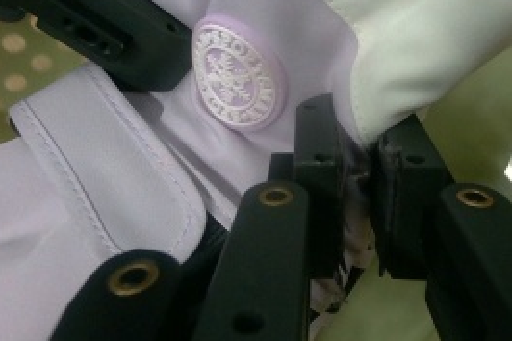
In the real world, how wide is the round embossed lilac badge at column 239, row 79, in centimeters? 2.5 centimeters
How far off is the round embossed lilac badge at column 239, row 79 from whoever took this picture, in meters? 0.091 meters
